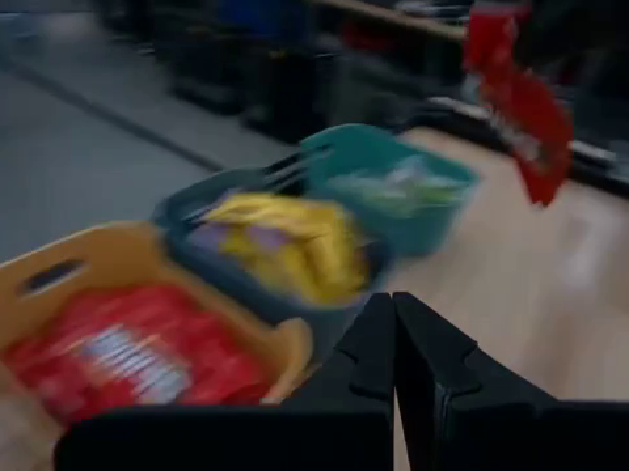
Input: How far does the camera sit from the surface at (273, 119)? In inches, please.
Output: Approximately 100.1 inches.
Input: If I drew a straight line from the surface at (564, 209) to the surface at (53, 141), how long would it be? In inches, please.
Output: It comes to 93.2 inches.
Input: Looking at this photo, what's the depth of the surface at (564, 209)? In inches, please.
Output: Somewhere near 18.9 inches.
